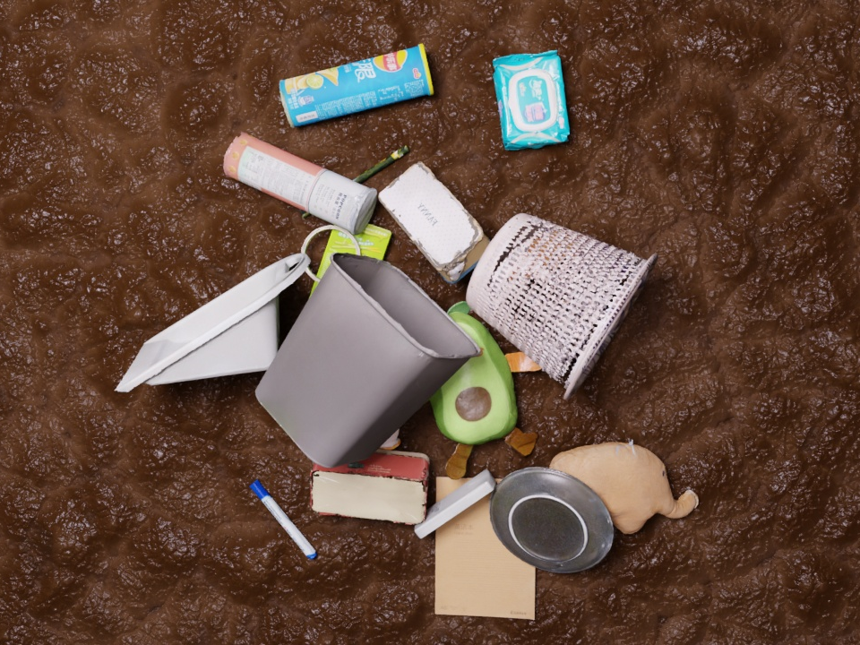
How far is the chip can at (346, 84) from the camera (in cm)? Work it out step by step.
Edges: (283, 105), (429, 68)
True size across the line of sight ≈ 21.5 cm
Apparent size = sqrt((429 - 283)^2 + (105 - 68)^2) = 151 px
Focal length ≈ 820 px
Distance from the camera = focal length * true size / apparent size = 820 * 21.5 / 151 = 116.8 cm
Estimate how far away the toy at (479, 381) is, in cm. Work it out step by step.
Edges: (465, 301), (457, 479)
True size across the line of sight ≈ 25.4 cm
Apparent size = sqrt((465 - 457)^2 + (479 - 301)^2) = 178 px
Distance from the camera = focal length * true size / apparent size = 820 * 25.4 / 178 = 117.0 cm
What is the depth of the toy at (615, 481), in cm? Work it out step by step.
Edges: (550, 463), (698, 504)
True size across the line of sight ≈ 22.0 cm
Apparent size = sqrt((698 - 550)^2 + (504 - 463)^2) = 154 px
Distance from the camera = focal length * true size / apparent size = 820 * 22.0 / 154 = 117.1 cm
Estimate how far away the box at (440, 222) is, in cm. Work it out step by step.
Edges: (397, 177), (473, 267)
True size across the line of sight ≈ 16.5 cm
Apparent size = sqrt((473 - 397)^2 + (267 - 177)^2) = 118 px
Distance from the camera = focal length * true size / apparent size = 820 * 16.5 / 118 = 114.7 cm
